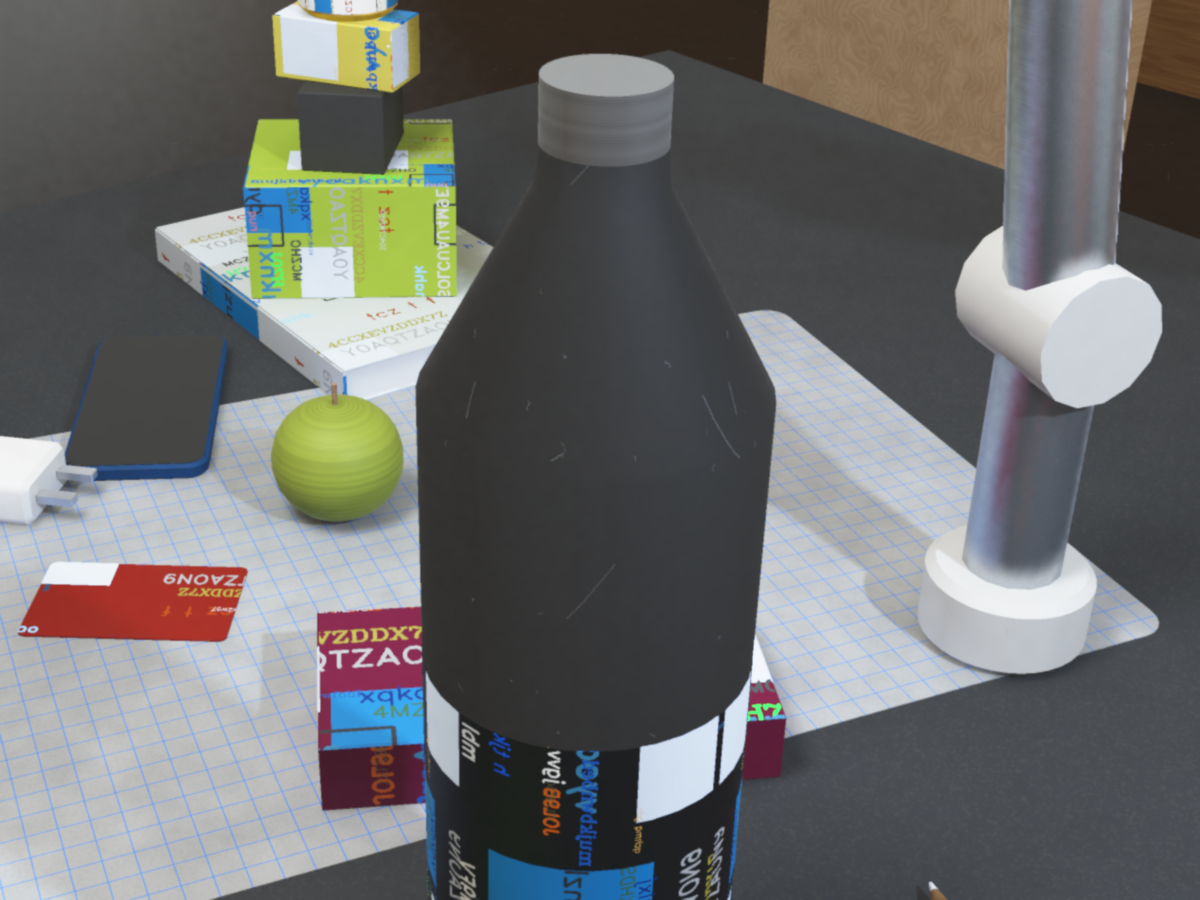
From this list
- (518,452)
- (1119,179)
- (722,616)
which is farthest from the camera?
(1119,179)

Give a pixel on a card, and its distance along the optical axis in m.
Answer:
[135,602], 0.738 m

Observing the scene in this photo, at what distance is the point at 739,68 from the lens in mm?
3885

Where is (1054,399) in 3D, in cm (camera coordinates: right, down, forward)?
(16.9, -1.9, 64.8)

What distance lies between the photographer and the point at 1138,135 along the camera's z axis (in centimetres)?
357.9

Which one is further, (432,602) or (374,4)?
(374,4)

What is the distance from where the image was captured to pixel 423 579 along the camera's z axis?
43.9 centimetres

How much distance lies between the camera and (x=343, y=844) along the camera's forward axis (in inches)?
24.27

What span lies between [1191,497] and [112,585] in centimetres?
50.5

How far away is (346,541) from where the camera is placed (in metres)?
0.785

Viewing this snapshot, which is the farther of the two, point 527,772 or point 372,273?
point 372,273

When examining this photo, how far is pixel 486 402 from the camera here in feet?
1.296

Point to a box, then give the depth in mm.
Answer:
(347, 49), 917 mm

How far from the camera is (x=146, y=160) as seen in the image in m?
3.287

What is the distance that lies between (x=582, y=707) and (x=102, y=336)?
613mm

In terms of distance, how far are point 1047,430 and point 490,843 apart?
0.316 meters

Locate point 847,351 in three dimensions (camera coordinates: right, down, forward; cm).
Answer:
(13.7, -5.5, 96.8)

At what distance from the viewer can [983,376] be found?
0.947 metres

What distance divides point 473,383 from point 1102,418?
1.929ft
